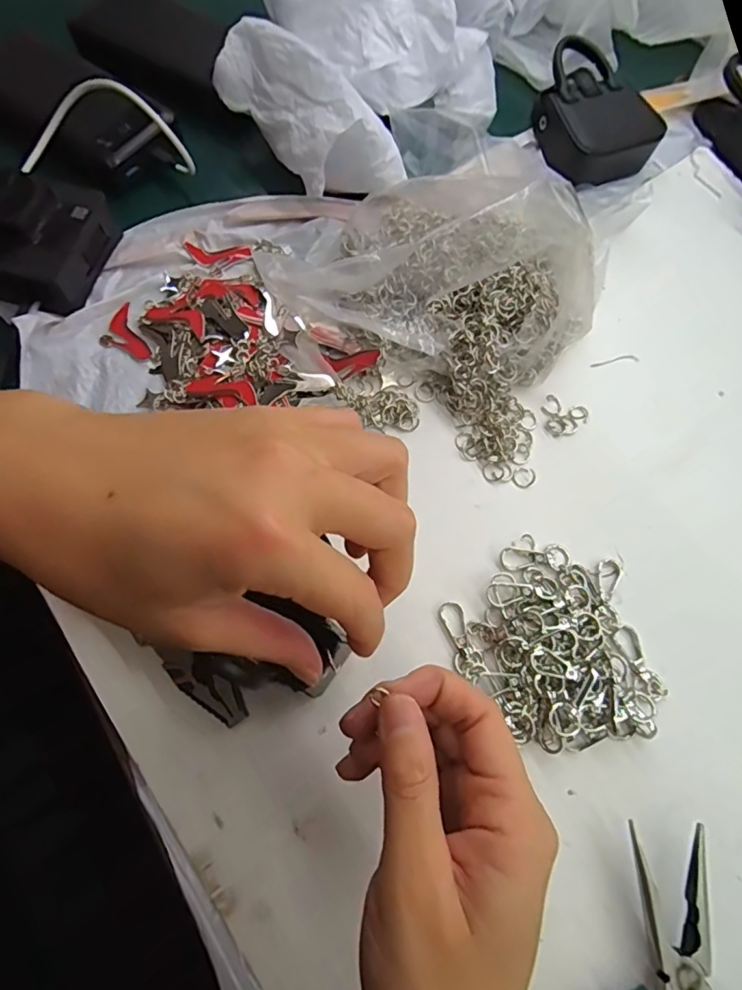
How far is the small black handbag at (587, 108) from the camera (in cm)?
39.2
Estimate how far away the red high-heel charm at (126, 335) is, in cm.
34.0
